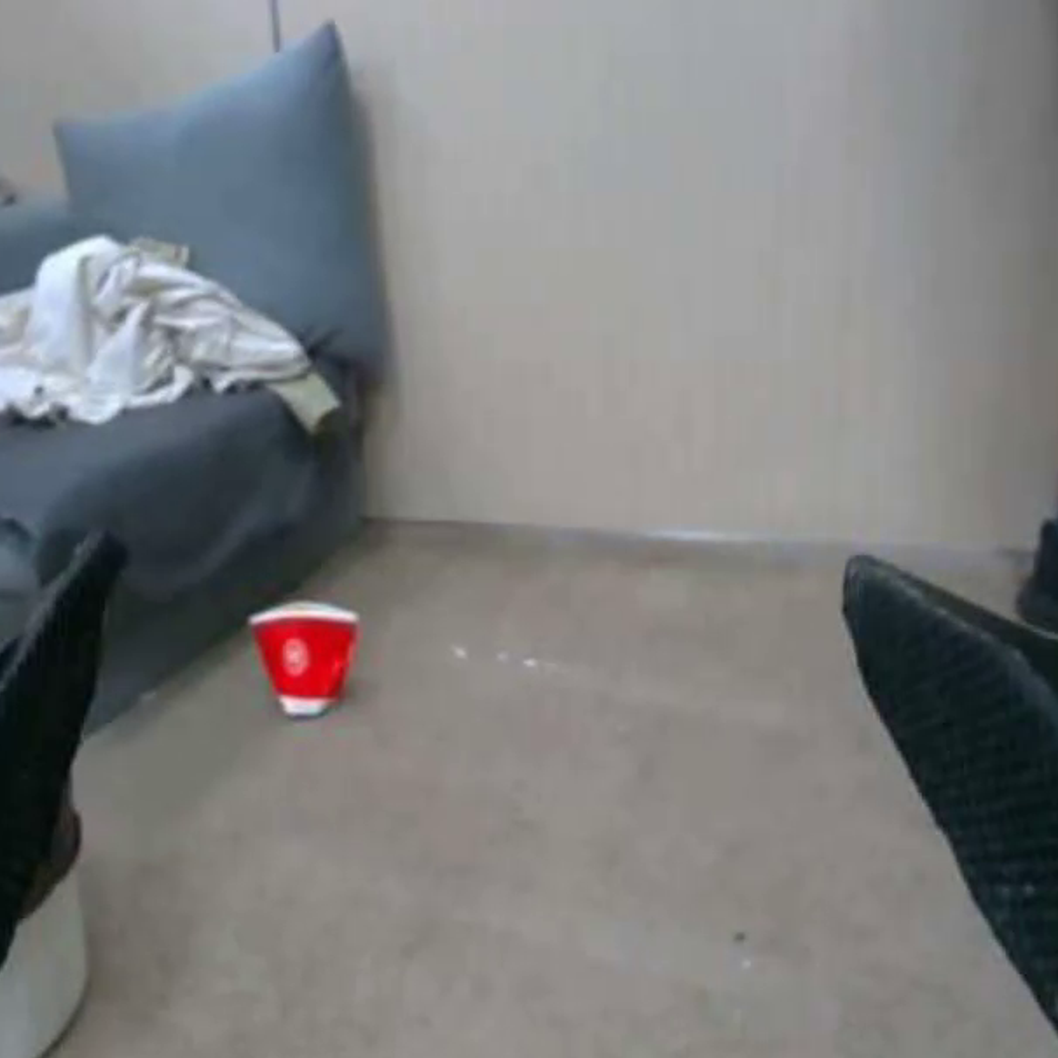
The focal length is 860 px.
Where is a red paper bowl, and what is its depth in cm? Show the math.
Location: (306, 638)
Opposite edges: (267, 670), (355, 643)
Size in pixels = √((355 - 267)² + (670 - 643)²) = 92 px
Actual size ≈ 12.5 cm
Depth = focal length × actual size / size in pixels = 860 × 12.5 / 92 = 116.8 cm
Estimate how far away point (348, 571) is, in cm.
156.7
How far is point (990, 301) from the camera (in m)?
1.190
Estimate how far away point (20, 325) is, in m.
1.518
